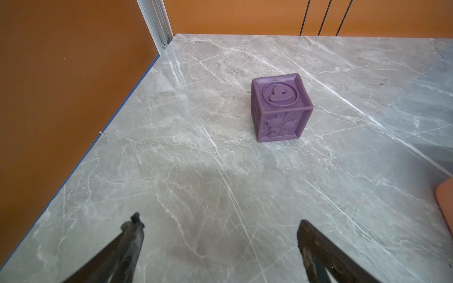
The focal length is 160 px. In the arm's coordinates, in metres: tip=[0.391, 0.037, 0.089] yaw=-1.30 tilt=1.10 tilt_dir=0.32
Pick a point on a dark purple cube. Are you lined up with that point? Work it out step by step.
Dark purple cube: pixel (282, 105)
Going straight down, the gripper lands at: (228, 241)
Offset right in the image ~ 0.063 m
Offset up in the image ~ 0.112 m
Image right, in the arm's axes = (cos(yaw), sin(yaw)) = (cos(-1.30), sin(-1.30)) = (0.267, -0.964)
Image up, in the arm's axes = (-sin(yaw), cos(yaw)) = (0.964, 0.267)
Move = offset right * image right + offset up * image up = 0.063 * (0.267, -0.964) + 0.112 * (0.964, 0.267) = (0.125, -0.031) m
Target = tip + move = (0.391, 0.037) + (0.125, -0.031) = (0.516, 0.006) m
Length of the move = sqrt(0.125**2 + (-0.031)**2) = 0.129 m
Lined up (within 0.02 m)? 0.129 >= 0.02, so no
